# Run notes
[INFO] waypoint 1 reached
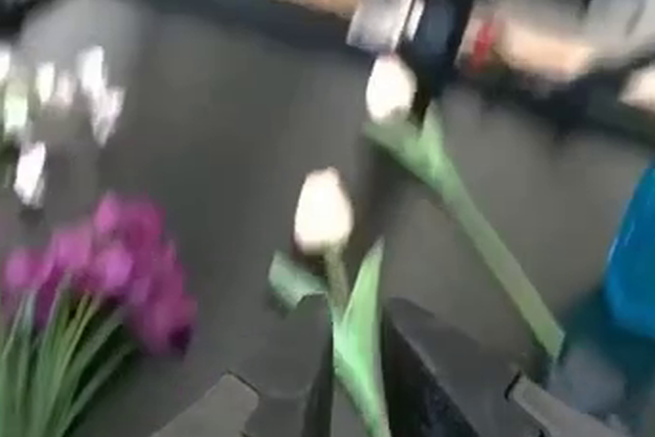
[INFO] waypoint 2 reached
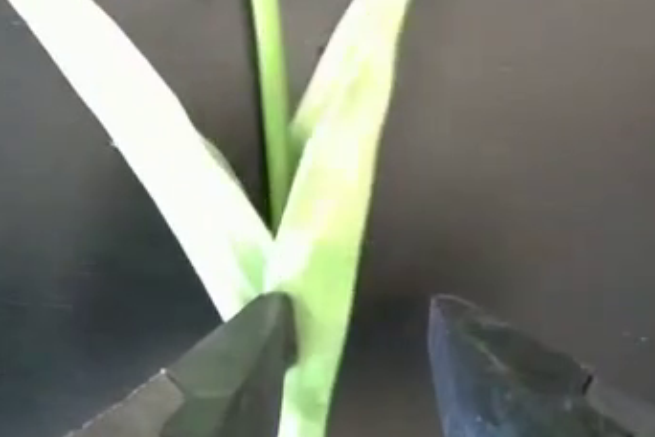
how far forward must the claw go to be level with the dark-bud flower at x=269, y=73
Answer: 0.6 centimetres
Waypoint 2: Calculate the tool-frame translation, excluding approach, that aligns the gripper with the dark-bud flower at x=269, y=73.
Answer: left by 1.6 centimetres, then up by 4.2 centimetres
